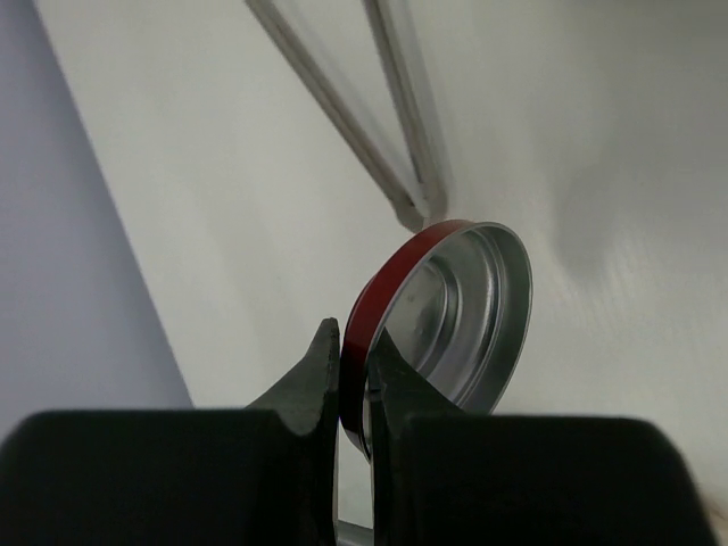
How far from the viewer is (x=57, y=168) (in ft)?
1.751

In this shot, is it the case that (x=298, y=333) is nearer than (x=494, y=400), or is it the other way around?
(x=494, y=400)

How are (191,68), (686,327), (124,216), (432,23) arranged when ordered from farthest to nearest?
(124,216) → (191,68) → (432,23) → (686,327)

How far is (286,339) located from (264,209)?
11.5 centimetres

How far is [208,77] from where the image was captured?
1.159 ft

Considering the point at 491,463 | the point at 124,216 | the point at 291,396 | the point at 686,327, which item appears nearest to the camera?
the point at 491,463

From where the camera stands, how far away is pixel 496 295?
0.566ft

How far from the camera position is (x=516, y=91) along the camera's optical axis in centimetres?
21.1

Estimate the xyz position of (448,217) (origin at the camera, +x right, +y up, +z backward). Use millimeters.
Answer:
(48, 34, -255)

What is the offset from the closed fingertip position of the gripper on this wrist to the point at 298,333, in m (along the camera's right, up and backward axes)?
(-0.055, -0.029, -0.226)

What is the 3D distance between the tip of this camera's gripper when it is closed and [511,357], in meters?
0.066

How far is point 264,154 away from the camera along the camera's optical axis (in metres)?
0.338

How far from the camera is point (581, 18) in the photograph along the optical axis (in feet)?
0.612

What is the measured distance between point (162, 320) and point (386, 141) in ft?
1.342

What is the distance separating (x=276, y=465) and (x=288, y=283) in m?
0.326

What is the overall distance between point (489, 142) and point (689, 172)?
0.088m

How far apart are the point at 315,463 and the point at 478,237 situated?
0.346 feet

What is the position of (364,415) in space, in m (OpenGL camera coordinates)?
(0.000, -0.037, -0.117)

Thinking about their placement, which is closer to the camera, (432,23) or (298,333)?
(432,23)

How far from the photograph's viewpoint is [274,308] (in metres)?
0.386

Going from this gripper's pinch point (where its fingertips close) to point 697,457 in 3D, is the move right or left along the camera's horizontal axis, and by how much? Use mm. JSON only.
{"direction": "right", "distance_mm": 26}

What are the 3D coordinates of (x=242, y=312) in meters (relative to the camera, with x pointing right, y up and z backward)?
(-0.117, -0.033, -0.422)

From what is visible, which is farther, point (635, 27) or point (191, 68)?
point (191, 68)

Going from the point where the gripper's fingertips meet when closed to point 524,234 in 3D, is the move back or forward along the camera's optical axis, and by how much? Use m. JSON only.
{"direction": "forward", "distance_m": 0.080}

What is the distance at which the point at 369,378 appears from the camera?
0.106 m

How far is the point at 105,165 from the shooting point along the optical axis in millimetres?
524

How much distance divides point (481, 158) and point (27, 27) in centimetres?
61.2
